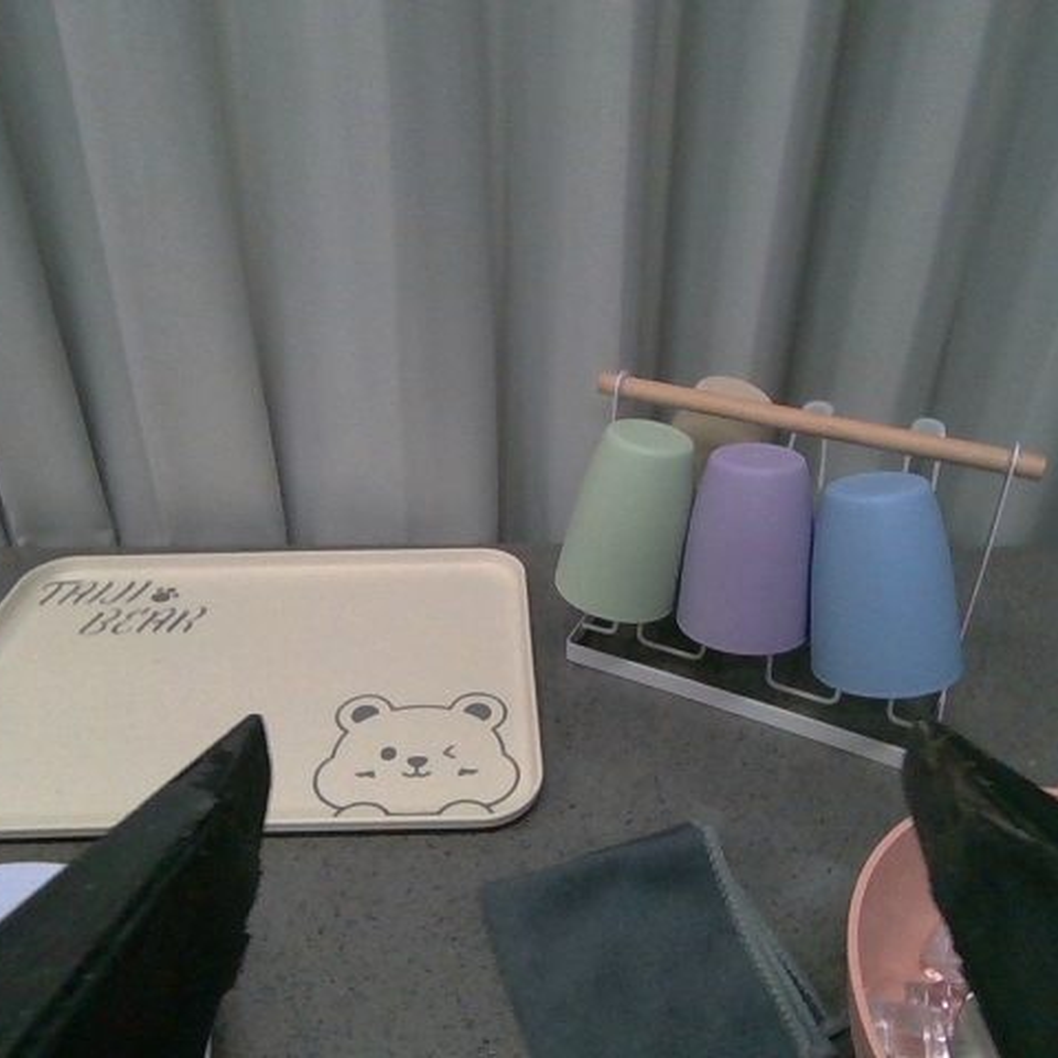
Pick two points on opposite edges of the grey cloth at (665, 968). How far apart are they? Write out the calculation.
Physical size: about 12.4 cm
Endpoints: (514, 1015), (775, 935)
Size in the image = sqrt((775 - 514)^2 + (1015 - 935)^2) = 273 px
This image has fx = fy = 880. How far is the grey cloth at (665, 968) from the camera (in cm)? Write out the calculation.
Distance from the camera = focal length * physical size / size in the image = 880 * 12.4 / 273 = 40.0 cm
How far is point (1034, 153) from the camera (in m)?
0.609
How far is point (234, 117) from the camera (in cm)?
57.2
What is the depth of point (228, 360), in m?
0.638
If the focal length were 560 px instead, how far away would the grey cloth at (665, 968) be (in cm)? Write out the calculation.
Distance from the camera = focal length * physical size / size in the image = 560 * 12.4 / 273 = 25.4 cm
